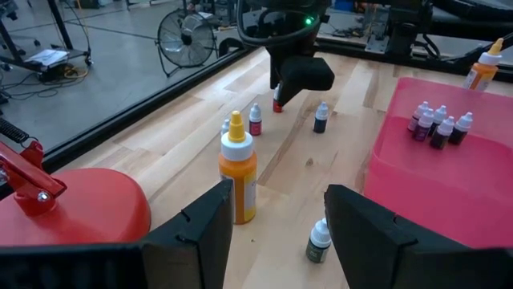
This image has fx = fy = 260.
Compared with the jaws, is the orange bottle at (237, 156) on the left or the right? left
Sideways move to line up with the small dark bottle at (462, 127), please. 28.1 cm to the right
Quick check: fingertips to the small dark bottle at (462, 127), along the approach axis, how far? around 26.1 cm
How much further along its pointing direction must the tool tip go to reach the level of the orange bottle at (237, 156)? around 10.8 cm
